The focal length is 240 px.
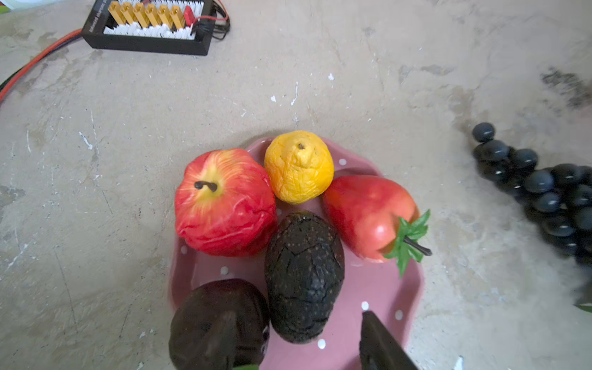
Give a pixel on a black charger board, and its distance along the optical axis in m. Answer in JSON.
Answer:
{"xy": [147, 23], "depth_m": 0.284}

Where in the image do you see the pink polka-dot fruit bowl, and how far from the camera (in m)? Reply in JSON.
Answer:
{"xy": [374, 283], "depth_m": 0.191}

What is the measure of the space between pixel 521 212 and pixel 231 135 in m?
0.29

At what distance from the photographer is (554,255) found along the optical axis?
8.30 inches

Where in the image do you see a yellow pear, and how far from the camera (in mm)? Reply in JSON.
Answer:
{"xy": [300, 167], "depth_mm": 171}

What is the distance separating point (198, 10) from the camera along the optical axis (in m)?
0.29

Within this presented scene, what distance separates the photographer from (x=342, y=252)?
0.16 meters

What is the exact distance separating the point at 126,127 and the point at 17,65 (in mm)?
163

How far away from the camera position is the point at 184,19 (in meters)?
0.29

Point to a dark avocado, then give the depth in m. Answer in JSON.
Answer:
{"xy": [303, 275], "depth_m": 0.141}

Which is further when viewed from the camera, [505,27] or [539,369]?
[505,27]

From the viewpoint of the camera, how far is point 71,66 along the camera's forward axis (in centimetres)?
27.9

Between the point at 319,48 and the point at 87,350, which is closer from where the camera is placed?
the point at 87,350

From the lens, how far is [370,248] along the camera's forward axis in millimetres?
159

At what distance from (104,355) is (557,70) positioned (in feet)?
1.76

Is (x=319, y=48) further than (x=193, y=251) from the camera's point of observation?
Yes

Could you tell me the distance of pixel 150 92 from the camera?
0.877ft

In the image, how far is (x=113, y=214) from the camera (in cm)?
21.9

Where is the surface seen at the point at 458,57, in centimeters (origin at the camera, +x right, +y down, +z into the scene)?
(19.7, -14.5, 29.0)

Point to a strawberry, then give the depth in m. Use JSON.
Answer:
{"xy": [368, 218], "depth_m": 0.159}

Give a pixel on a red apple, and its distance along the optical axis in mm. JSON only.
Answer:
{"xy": [224, 203], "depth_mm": 142}

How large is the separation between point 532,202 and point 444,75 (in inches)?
6.20

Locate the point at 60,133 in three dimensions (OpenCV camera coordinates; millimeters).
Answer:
(-242, -49, 248)
